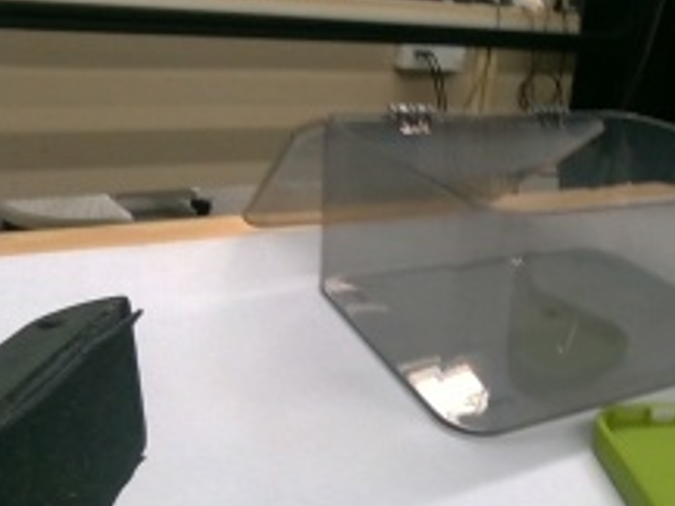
Operator: Which is farther away in this picture, the spot at [573, 185] or the spot at [457, 54]?
Robot: Ranking the spot at [573, 185] and the spot at [457, 54] by depth, the farther comes out as the spot at [457, 54].
Operator: Tell me: the spot at [607, 14] or the spot at [535, 441], which is nearer the camera?
Robot: Of the two, the spot at [607, 14] and the spot at [535, 441], the one nearest the camera is the spot at [535, 441].
Operator: What's the z-distance of the spot at [376, 217] from the camera, in metres? A rough figure will do.
Robot: The camera sees the spot at [376, 217] at a depth of 0.31 m.
